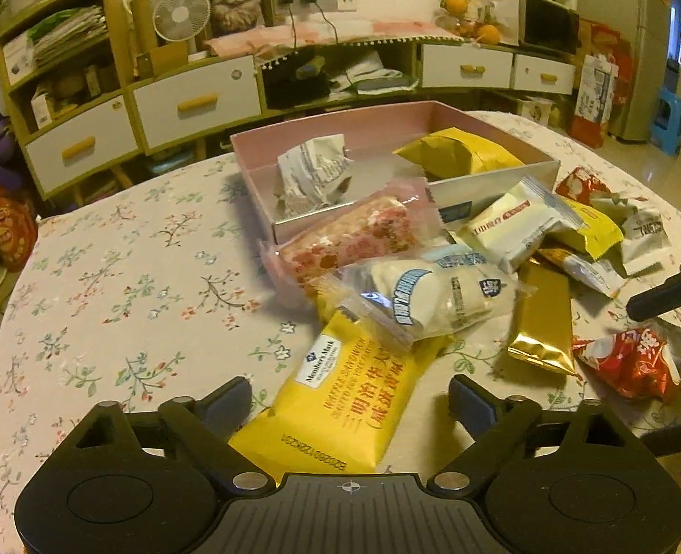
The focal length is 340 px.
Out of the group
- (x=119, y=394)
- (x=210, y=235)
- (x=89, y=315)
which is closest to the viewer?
(x=119, y=394)

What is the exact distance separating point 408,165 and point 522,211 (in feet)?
0.50

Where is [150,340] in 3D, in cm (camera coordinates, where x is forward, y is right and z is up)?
(19.5, -12.3, -3.9)

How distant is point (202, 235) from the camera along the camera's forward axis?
0.27 m

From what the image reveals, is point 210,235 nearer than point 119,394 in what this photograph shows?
No

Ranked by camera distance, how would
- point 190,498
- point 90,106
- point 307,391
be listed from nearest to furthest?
1. point 190,498
2. point 307,391
3. point 90,106

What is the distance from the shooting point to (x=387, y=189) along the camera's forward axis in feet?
0.62

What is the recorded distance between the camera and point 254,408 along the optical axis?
0.521 feet

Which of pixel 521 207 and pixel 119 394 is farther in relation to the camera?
pixel 521 207

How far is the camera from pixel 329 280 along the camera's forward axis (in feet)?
0.54

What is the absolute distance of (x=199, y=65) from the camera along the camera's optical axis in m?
0.78

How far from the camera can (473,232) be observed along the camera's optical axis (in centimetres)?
22.0

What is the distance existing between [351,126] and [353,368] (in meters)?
0.31

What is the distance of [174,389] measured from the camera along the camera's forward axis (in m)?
0.17

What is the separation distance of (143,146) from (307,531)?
1.08m

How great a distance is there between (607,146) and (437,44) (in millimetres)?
1106

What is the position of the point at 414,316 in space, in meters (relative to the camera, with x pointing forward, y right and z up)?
(0.137, 0.030, -0.016)

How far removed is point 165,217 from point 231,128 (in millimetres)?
793

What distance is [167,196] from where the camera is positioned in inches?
13.27

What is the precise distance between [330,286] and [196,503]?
12.0cm

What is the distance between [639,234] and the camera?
194mm

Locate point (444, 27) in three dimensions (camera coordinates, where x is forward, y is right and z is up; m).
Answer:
(1.123, 0.419, 1.056)

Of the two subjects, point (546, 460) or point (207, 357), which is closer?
point (546, 460)
